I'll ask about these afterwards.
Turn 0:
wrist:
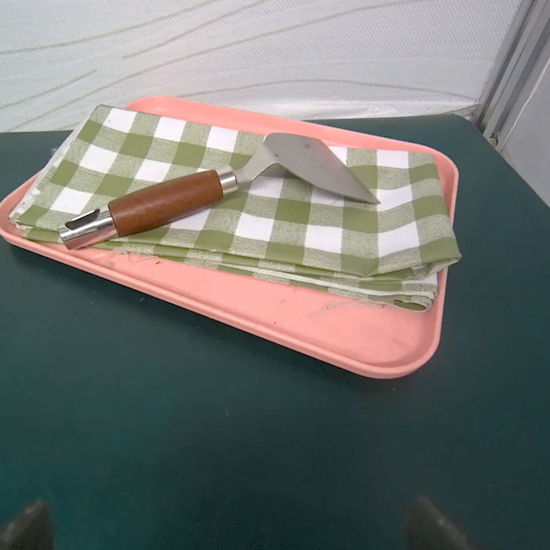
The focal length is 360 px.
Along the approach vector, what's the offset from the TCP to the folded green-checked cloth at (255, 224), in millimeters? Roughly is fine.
208 millimeters.
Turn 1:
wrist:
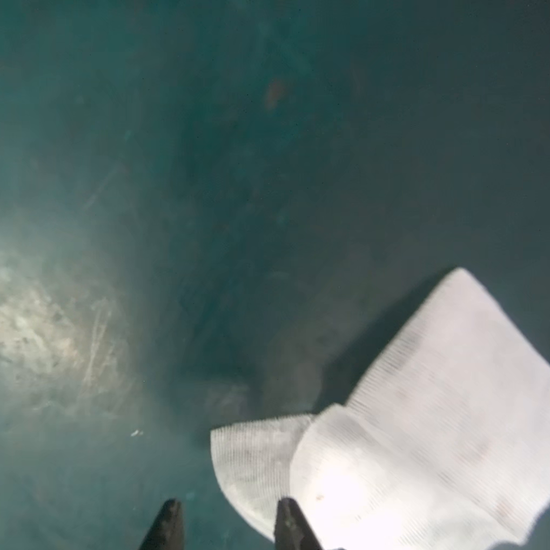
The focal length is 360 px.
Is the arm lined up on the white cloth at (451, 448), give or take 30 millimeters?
Nope.
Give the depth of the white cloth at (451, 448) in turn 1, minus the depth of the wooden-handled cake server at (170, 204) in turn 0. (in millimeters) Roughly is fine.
-145 millimeters.
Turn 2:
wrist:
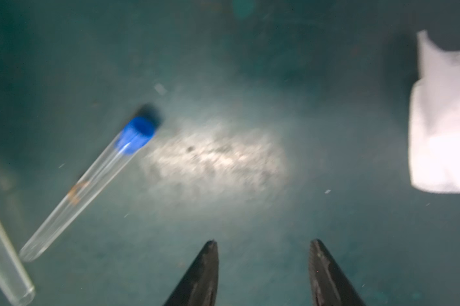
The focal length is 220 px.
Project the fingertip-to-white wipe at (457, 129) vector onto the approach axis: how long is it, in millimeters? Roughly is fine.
60 millimeters.
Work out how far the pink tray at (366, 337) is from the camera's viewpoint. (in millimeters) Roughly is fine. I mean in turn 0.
211 millimeters.
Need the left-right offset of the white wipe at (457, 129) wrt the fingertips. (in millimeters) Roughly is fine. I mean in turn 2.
117 millimeters to the right.
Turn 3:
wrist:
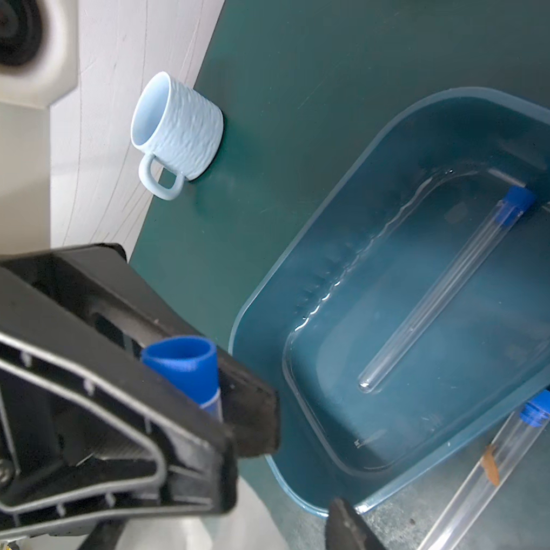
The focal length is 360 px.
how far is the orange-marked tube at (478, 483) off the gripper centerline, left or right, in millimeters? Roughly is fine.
152 millimeters to the right.
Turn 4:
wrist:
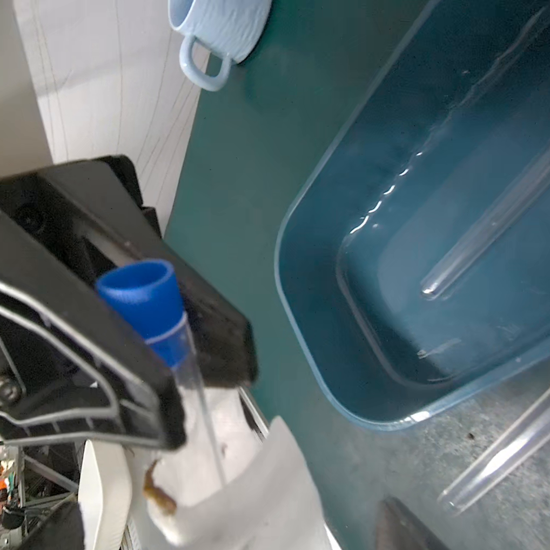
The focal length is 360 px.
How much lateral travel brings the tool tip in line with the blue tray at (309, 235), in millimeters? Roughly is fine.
61 millimeters to the right.
